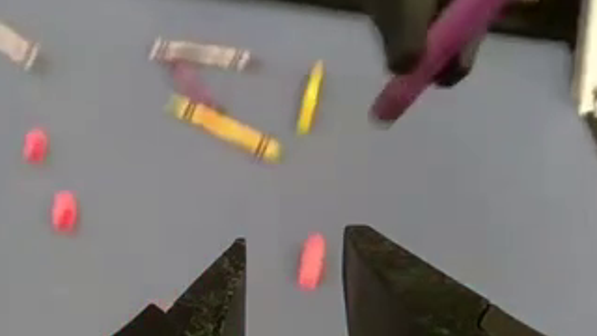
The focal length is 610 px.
d(the spot at pixel (131, 198), the spot at pixel (243, 8)) (m): 0.272
d(the spot at pixel (25, 168), the spot at pixel (124, 294)) (m): 0.114
d(the spot at pixel (290, 310), the spot at pixel (77, 217)) (m): 0.129
the spot at pixel (124, 294) depth from viewpoint (m): 0.298
less depth (the spot at pixel (290, 310) vs the spot at pixel (243, 8)): spot at pixel (290, 310)
depth reading for the spot at pixel (77, 217) (m): 0.331
camera-to-spot at pixel (290, 178) distance (m): 0.388
sensor-to-spot at pixel (25, 168) distance (m): 0.352
